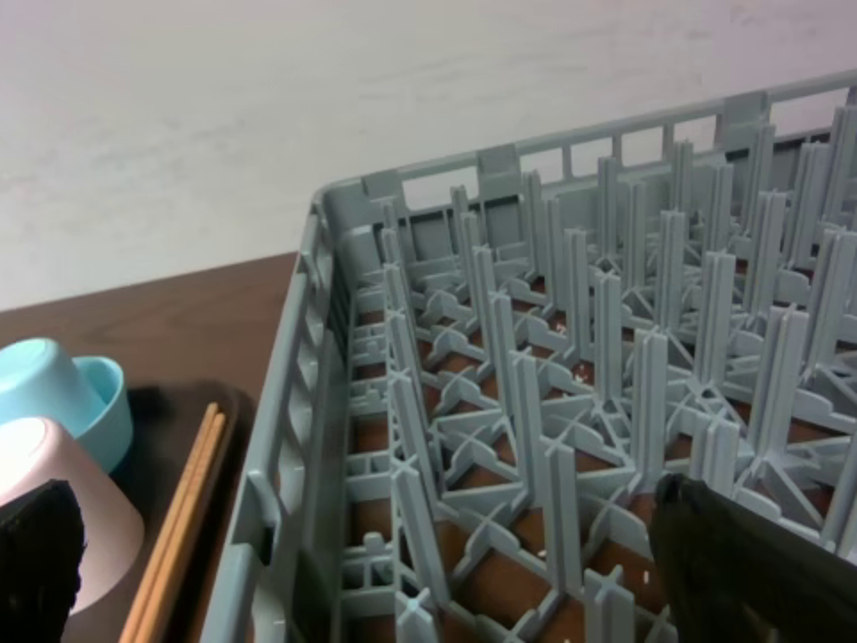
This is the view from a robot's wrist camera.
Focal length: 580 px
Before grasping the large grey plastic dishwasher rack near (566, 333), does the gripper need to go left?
No.
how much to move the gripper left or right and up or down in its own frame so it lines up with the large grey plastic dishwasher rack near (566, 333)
Right: 13.9cm and down: 9.6cm.
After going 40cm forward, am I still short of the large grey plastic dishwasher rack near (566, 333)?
No.
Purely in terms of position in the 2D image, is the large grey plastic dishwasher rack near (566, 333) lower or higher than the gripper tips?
Higher.
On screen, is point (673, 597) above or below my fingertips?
Below.
